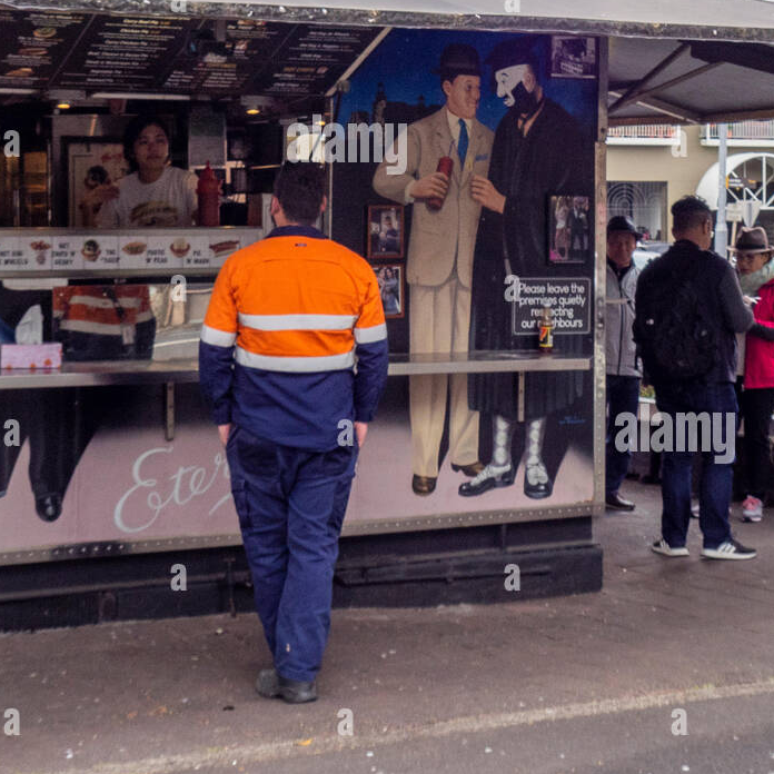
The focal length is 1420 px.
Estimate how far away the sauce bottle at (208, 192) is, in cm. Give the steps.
Edge pixels: (209, 165), (209, 227)
True size ≈ 32.5 cm
Size in the image = 227 − 165 = 62 px
Depth = focal length × true size / size in the image = 1420 × 32.5 / 62 = 744.4 cm
